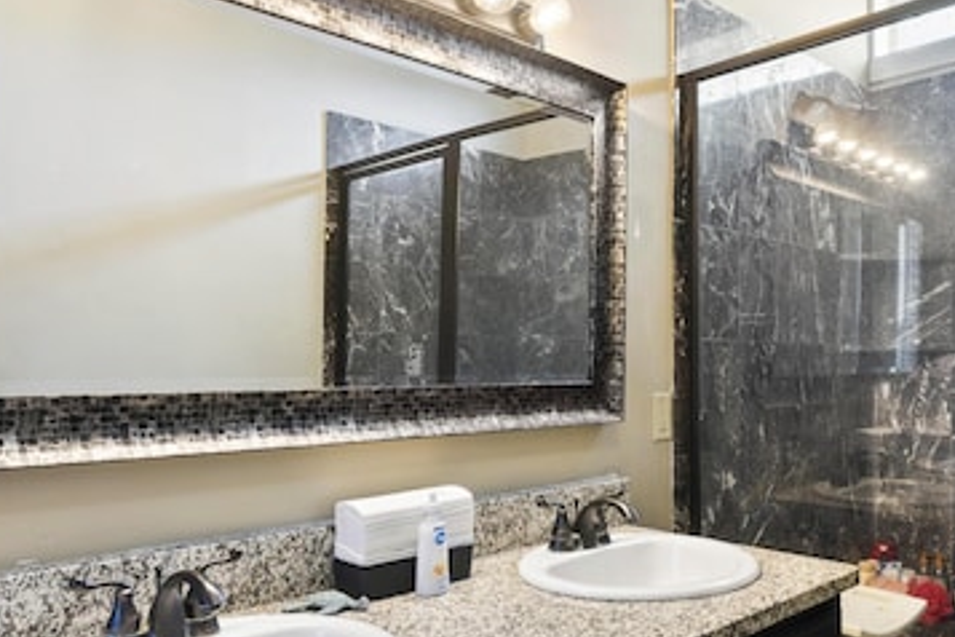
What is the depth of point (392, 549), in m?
1.312
